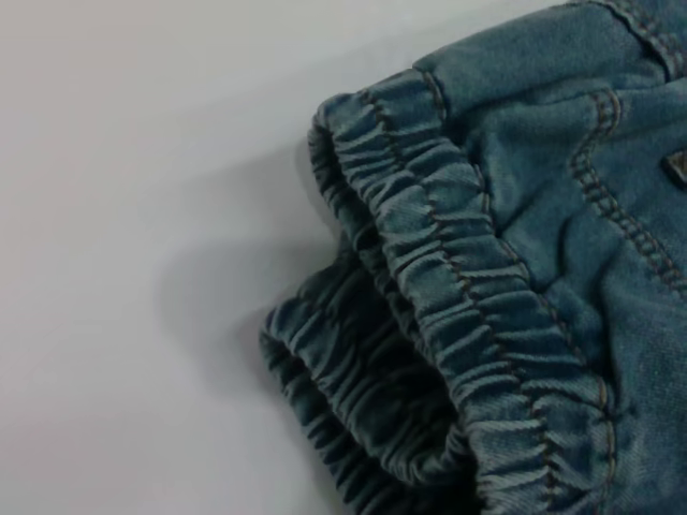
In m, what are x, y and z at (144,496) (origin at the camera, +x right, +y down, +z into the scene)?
(-0.057, 0.071, 0.198)

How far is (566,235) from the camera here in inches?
7.81

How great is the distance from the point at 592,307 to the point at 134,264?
0.145m

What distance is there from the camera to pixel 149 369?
0.209 metres

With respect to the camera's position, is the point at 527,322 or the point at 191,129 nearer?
the point at 527,322

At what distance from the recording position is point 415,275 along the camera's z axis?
0.176 meters

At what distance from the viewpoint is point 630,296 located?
0.190 m

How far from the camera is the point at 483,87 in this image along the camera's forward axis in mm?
198

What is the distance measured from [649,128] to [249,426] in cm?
16.3

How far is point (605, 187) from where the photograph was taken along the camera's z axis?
21.3 cm

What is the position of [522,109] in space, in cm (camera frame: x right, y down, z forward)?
(5.6, -4.6, 19.9)

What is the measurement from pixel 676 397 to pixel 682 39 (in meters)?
0.128

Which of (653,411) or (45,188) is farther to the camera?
(45,188)

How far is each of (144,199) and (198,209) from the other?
1.9 centimetres

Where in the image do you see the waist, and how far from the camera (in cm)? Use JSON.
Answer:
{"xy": [451, 311], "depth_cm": 17.2}

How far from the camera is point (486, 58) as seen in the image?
203 mm

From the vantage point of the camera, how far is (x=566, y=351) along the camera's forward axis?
171 mm
